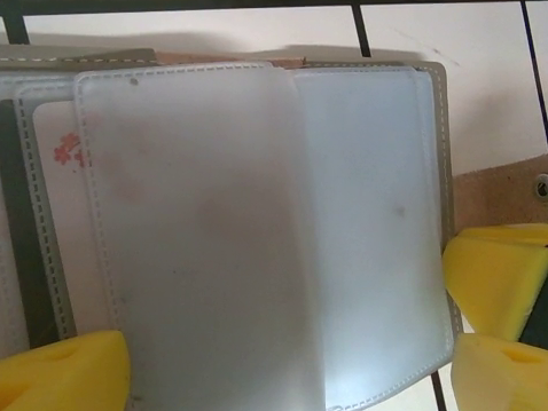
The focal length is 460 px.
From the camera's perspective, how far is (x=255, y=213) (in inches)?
4.24

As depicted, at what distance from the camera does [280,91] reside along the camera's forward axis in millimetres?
112

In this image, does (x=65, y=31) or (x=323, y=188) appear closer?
(x=65, y=31)

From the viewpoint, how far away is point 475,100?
0.175m

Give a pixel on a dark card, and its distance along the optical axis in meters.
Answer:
[28,243], 0.088 meters

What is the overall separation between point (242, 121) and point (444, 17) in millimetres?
108

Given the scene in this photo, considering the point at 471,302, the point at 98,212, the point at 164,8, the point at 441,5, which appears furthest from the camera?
the point at 441,5

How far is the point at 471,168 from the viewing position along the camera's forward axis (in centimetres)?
17.2

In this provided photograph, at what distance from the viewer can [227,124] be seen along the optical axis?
0.103m

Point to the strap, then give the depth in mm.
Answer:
[516,192], 176 mm

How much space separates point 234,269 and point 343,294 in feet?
0.123

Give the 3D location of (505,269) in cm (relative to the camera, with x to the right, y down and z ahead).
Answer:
(6.4, 1.8, 12.4)

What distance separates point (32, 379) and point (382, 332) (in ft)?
0.311

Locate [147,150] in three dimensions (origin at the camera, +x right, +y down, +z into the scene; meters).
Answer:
(-0.026, -0.012, 0.095)

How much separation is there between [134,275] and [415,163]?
0.092 metres

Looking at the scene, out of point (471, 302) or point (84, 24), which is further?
point (471, 302)

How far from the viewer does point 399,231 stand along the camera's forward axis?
5.44 inches

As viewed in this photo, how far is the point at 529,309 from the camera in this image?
0.117 metres

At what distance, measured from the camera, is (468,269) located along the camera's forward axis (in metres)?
0.139
